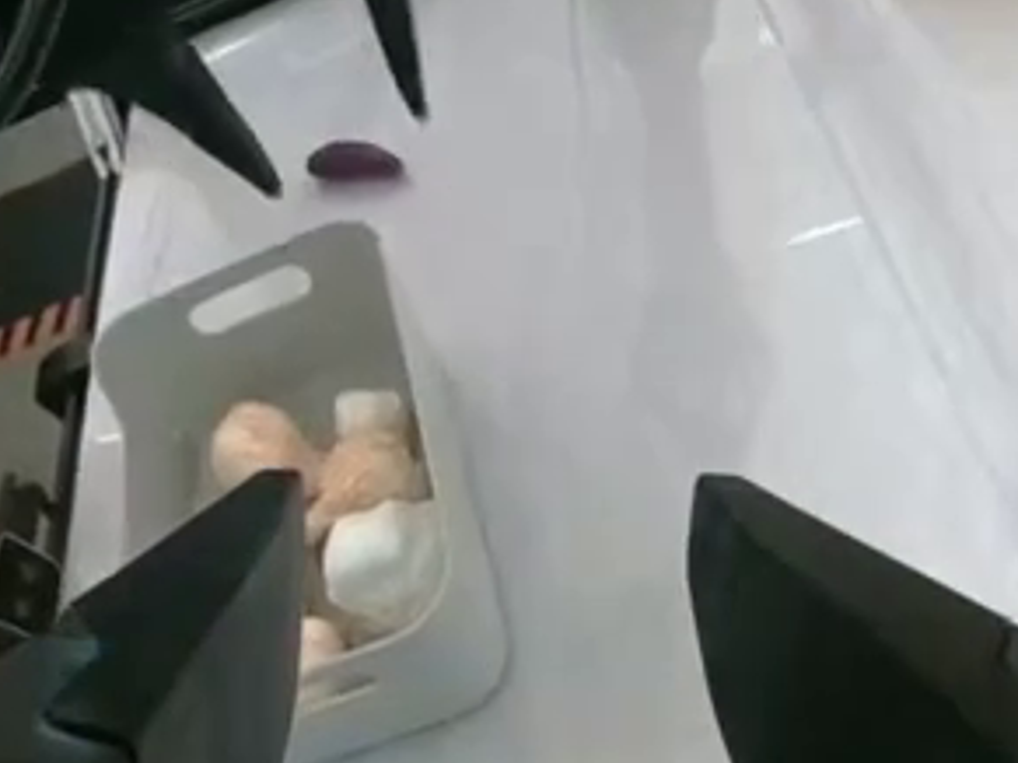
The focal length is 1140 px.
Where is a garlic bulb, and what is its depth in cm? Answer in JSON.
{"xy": [260, 439], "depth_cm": 47.9}
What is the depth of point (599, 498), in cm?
44.3
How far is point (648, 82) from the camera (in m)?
0.577
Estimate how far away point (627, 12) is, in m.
0.617
